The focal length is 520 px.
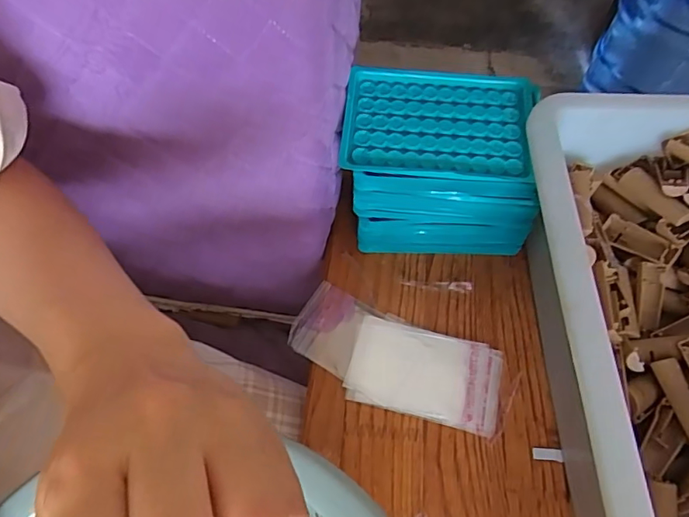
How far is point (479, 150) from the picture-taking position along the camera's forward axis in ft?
1.139

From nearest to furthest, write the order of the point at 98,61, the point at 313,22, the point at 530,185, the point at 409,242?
the point at 313,22 → the point at 98,61 → the point at 530,185 → the point at 409,242

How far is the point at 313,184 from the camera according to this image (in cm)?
36.5

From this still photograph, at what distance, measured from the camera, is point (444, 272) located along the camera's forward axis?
420 mm

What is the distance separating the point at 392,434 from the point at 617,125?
260 millimetres

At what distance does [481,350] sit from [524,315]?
0.049m

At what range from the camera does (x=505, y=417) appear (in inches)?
14.28

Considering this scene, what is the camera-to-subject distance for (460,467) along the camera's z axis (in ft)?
1.139

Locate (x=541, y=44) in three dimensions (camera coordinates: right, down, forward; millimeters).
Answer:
(487, -527, 1273)

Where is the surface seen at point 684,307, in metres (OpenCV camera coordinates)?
(0.223, 0.032, 0.338)

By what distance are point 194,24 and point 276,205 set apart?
0.136 m

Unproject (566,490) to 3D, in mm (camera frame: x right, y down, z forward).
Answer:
(145, 152, 339)

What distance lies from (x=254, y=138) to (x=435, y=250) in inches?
6.68

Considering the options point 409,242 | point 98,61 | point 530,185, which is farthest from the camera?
point 409,242

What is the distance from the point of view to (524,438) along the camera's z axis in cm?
35.6

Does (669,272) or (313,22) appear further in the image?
(669,272)

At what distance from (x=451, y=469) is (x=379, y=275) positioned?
152 mm

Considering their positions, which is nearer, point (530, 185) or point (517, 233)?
point (530, 185)

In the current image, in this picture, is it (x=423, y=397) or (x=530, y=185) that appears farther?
(x=423, y=397)

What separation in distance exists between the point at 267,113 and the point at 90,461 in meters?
0.235

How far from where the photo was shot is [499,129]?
35.4 centimetres

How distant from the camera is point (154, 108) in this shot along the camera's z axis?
32.4cm

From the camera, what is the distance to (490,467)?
348 mm
